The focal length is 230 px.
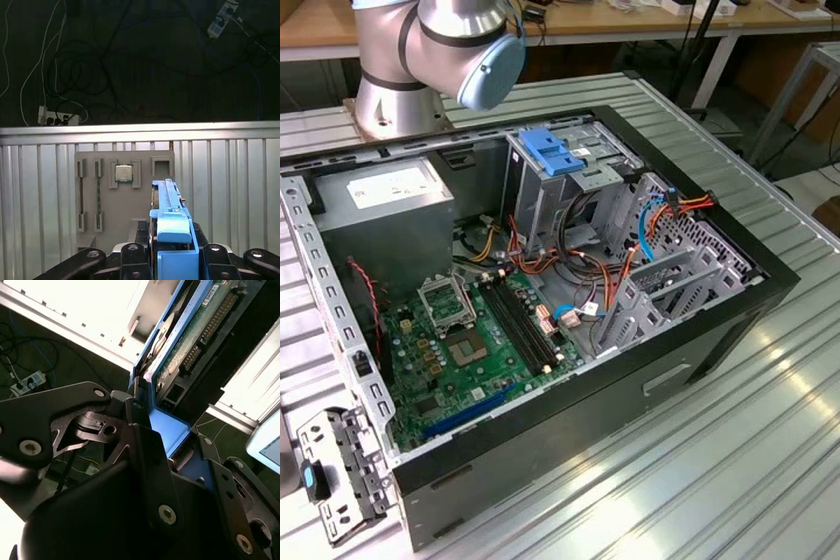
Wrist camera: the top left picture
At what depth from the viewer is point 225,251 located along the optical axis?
0.348 feet

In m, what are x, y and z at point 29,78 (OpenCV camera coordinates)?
(-0.621, -0.348, 1.350)

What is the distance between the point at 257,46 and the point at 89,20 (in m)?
0.968

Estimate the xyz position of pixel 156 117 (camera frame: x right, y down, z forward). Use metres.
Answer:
(0.092, -0.130, 1.307)

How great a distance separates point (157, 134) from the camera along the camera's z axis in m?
0.482

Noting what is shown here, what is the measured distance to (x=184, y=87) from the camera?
129.8cm

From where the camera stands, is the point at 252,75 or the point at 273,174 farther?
the point at 252,75

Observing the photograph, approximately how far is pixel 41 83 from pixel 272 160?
4.148 feet

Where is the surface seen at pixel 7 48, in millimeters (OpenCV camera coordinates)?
(-746, -520, 1358)

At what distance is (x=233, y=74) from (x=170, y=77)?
36.2cm

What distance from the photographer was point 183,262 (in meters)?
0.111

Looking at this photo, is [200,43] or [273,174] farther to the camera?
[200,43]

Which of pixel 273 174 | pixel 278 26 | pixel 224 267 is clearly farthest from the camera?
pixel 278 26

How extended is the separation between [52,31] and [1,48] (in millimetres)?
305

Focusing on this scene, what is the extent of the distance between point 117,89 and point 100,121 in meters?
0.206

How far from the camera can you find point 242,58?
1279 millimetres

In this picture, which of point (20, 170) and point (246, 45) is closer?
point (20, 170)

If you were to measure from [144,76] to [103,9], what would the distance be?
440 mm

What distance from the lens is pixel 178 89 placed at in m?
1.300

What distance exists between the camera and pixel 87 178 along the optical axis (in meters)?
0.480

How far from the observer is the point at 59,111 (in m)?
1.339

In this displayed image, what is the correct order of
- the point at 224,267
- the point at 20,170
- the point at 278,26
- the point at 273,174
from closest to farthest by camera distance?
the point at 224,267 → the point at 273,174 → the point at 20,170 → the point at 278,26

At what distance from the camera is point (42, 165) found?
0.495m
